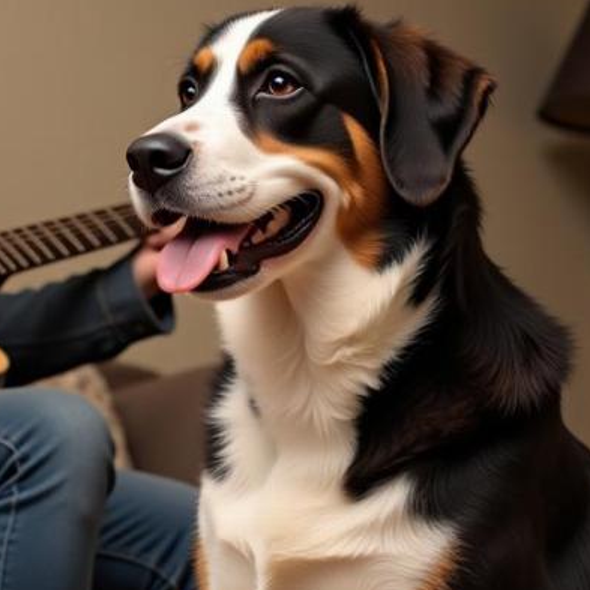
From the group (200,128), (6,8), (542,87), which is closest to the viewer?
(200,128)

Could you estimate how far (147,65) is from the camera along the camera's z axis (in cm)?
351

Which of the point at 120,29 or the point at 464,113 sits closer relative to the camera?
the point at 464,113

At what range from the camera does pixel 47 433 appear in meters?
1.98

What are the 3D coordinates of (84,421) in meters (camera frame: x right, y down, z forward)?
(-0.23, 0.13, 2.02)

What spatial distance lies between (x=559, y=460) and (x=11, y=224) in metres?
1.94

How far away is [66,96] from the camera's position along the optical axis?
3.38 metres

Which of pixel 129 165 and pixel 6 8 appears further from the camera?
pixel 6 8

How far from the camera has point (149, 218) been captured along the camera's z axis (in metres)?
1.40

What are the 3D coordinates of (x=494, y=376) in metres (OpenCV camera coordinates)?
(0.15, 0.06, 1.43)

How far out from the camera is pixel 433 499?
1.37 m

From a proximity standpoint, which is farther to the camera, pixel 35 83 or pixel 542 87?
pixel 542 87

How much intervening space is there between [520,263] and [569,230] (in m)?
0.20

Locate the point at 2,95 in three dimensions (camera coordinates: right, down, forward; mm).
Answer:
(-504, -344, 3269)

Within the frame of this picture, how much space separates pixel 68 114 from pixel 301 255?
2042 mm

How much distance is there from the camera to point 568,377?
1.50 metres

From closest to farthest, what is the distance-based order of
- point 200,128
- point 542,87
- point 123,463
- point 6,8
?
point 200,128 < point 123,463 < point 6,8 < point 542,87

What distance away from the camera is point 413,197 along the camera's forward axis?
1.38 metres

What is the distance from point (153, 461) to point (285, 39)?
1.38 meters

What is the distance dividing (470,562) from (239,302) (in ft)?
0.90

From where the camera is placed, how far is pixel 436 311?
1442mm

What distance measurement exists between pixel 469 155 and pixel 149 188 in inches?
117

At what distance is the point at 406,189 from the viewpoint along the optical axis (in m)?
1.39
